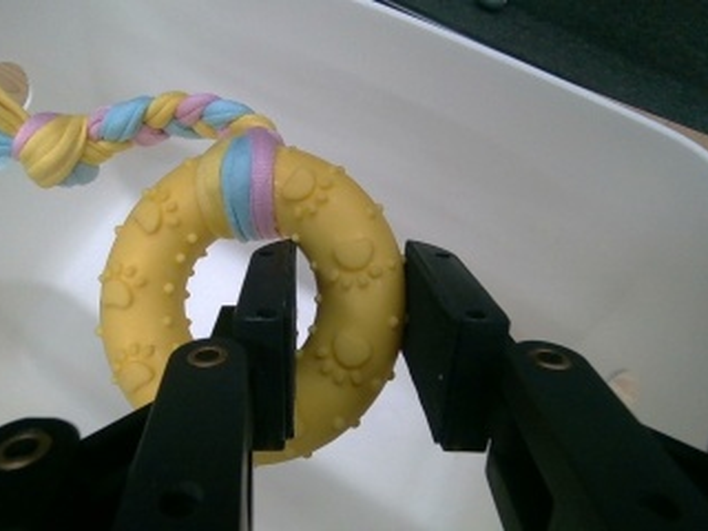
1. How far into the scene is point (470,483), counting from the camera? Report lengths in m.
about 0.237 m
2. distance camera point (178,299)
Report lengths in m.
about 0.097 m
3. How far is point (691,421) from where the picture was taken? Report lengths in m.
about 0.123 m
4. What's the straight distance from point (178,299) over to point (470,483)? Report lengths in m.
about 0.194 m
